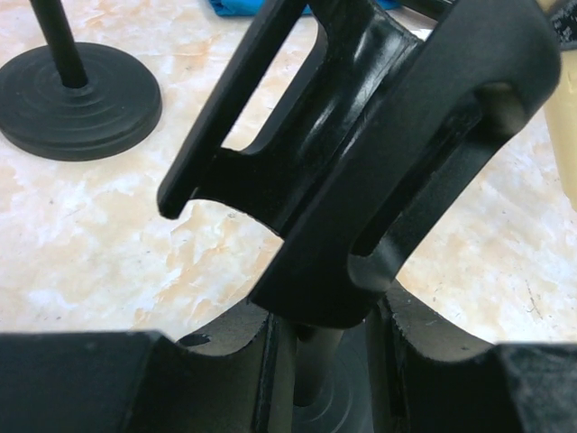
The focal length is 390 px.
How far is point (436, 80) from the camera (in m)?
0.067
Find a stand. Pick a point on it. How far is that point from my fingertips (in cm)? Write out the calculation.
Where the fingertips would meet: pixel (332, 267), depth ≈ 14.9 cm
Stand: pixel (75, 98), depth ≈ 27.5 cm
Ahead = object depth − fingertip depth = 27.5 − 14.9 = 12.6 cm
Right of the fingertips ≈ -18.4 cm
Down from the fingertips ≈ -10.3 cm
Distance = √(ahead² + right² + down²) = √(12.6² + (-18.4)² + (-10.3)²) = 24.6 cm
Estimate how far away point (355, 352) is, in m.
0.221
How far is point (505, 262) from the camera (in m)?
0.315
